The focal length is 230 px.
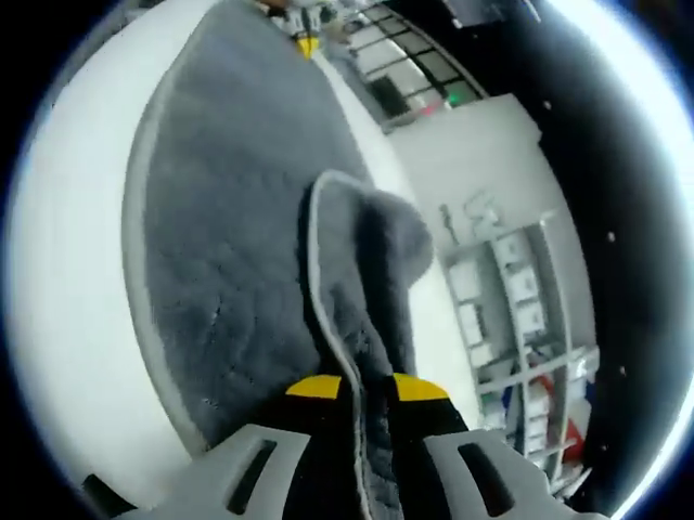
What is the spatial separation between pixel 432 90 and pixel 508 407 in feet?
16.626

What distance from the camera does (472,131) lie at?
2208 mm

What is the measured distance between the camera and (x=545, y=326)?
82.86 inches

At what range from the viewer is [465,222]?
2.505 m

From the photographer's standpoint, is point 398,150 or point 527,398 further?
point 398,150

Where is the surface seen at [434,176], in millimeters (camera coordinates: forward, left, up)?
(2540, -878, 1140)

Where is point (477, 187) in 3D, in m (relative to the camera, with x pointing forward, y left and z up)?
(2.392, -1.386, 0.983)

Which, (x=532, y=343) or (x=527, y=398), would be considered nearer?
(x=527, y=398)

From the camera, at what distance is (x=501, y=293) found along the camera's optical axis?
2.360 meters

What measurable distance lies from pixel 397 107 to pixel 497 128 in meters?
1.549

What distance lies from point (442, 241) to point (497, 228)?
69.9 centimetres

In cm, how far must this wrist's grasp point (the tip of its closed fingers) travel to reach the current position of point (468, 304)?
240.8

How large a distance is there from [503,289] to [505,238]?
724 millimetres

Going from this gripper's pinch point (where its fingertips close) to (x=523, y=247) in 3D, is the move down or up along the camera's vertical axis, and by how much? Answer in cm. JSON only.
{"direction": "up", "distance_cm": 31.6}

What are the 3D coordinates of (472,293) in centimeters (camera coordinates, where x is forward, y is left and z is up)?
(218.4, -113.8, -24.0)

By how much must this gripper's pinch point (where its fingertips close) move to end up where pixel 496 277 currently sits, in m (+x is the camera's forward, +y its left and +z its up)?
(2.249, -1.558, -0.038)

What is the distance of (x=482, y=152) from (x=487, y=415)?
3.151 m

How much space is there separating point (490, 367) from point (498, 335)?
44.1 cm

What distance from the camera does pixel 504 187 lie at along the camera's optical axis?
7.435ft

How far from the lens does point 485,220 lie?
2.411 meters

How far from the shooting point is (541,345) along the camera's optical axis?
2.129m

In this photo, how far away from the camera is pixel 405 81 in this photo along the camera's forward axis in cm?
299.7

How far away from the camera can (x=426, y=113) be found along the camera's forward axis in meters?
2.281
